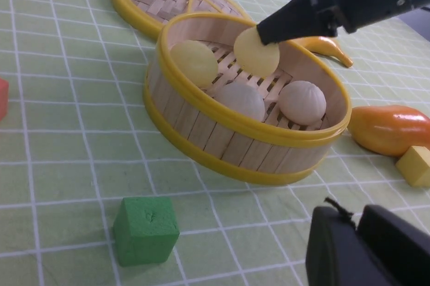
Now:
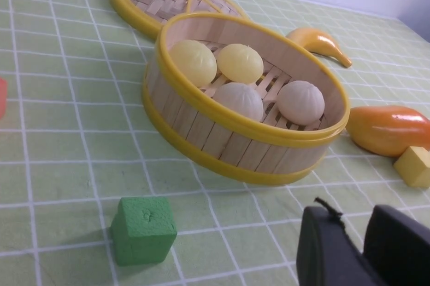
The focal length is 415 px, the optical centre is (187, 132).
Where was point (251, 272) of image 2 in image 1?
[254, 273]
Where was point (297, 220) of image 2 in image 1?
[300, 219]
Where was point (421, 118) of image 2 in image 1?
[423, 118]
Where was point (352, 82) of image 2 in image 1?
[354, 82]
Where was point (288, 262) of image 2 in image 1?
[291, 262]
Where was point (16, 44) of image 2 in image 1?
[18, 45]
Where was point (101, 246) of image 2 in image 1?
[103, 246]
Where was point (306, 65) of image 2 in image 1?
[307, 65]
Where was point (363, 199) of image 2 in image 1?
[365, 198]
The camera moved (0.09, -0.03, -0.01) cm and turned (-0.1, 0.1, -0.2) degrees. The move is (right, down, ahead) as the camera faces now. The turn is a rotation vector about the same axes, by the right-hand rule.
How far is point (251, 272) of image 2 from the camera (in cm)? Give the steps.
Same point in image 1: (254, 273)
Lens distortion: small
With the camera's turn undone = (254, 273) rotated by (0.1, -0.1, 0.2) degrees = (253, 272)
Disparity in x = 253 - 251 = 2 px, too small to triangulate
Depth ≈ 31.9 cm
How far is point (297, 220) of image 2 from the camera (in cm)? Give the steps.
Same point in image 1: (300, 219)
Lens distortion: small
With the camera's turn undone = (300, 219) rotated by (0.1, -0.1, 0.2) degrees = (299, 219)
Disparity in x = 299 - 297 = 2 px, too small to triangulate
Depth ≈ 38.1 cm
